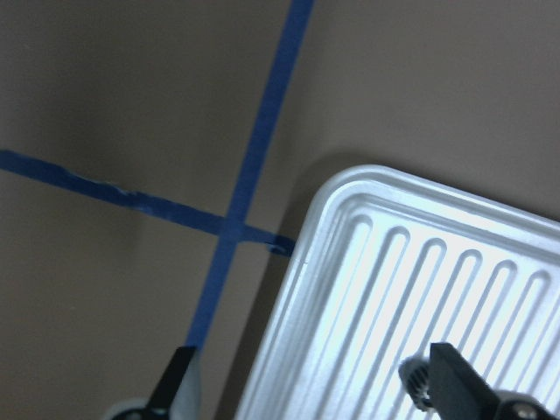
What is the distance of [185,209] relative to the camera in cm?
20.0

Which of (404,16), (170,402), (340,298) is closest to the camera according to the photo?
(170,402)

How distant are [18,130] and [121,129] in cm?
4.8

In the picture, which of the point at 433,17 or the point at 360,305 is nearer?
the point at 433,17

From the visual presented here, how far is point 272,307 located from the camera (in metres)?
0.21

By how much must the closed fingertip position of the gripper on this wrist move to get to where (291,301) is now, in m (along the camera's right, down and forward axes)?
(-0.007, -0.011, 0.048)

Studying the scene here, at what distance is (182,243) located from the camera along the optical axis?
0.666ft

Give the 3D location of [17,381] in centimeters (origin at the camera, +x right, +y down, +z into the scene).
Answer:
(-14.0, 9.1, 21.4)

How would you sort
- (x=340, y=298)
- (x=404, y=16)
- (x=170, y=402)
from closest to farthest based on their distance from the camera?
1. (x=170, y=402)
2. (x=404, y=16)
3. (x=340, y=298)

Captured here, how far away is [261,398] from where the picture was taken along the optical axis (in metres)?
0.22

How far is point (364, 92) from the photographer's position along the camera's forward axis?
0.631 ft

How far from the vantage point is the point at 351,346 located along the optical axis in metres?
0.22

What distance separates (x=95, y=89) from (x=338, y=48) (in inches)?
4.46

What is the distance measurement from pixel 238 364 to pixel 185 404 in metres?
0.10

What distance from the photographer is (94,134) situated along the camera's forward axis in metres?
0.19

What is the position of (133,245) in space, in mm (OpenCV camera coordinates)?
(-74, 18, 202)

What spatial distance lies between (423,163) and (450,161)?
1.3 cm

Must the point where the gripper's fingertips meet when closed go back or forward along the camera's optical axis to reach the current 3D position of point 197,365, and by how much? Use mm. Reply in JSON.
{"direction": "back", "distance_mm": 20}

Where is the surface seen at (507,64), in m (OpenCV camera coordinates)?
(0.107, -0.069, 0.192)

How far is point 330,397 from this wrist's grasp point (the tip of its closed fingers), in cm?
7.7

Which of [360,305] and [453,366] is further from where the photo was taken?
[360,305]

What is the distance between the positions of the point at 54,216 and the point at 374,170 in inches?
6.14

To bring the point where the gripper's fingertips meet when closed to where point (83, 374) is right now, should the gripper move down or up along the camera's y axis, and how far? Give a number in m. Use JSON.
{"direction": "down", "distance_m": 0.030}

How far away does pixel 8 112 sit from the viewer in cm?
18.8

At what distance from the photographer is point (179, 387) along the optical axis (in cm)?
11.8

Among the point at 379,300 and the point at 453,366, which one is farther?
the point at 379,300

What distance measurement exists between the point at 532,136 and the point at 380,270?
100 millimetres
